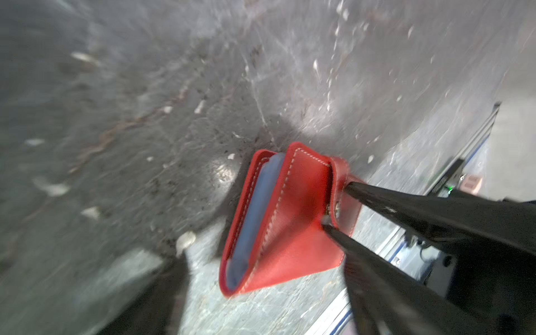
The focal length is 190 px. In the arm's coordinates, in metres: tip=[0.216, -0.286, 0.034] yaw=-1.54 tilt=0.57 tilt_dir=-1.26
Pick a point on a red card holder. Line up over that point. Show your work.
Red card holder: at (294, 251)
Going straight down, the gripper lands at: (265, 267)
Gap right in the picture ~ 0.020 m
Gap up in the picture ~ -0.002 m
Picture right, in the arm's axes = (cos(yaw), sin(yaw)) = (cos(-1.54), sin(-1.54)) = (0.031, -1.000)
Picture up, in the arm's axes = (-sin(yaw), cos(yaw)) = (1.000, 0.031)
Move = gap right * picture right + gap up * picture up = 0.020 * (0.031, -1.000) + (-0.002) * (1.000, 0.031) = (-0.001, -0.020) m
Goal = tip + move = (0.216, -0.286) + (-0.001, -0.020) = (0.215, -0.306) m
Length of the move = sqrt((-0.001)**2 + (-0.020)**2) = 0.02002 m
Lined up already (within 0.02 m)? 0.02002 >= 0.02, so no
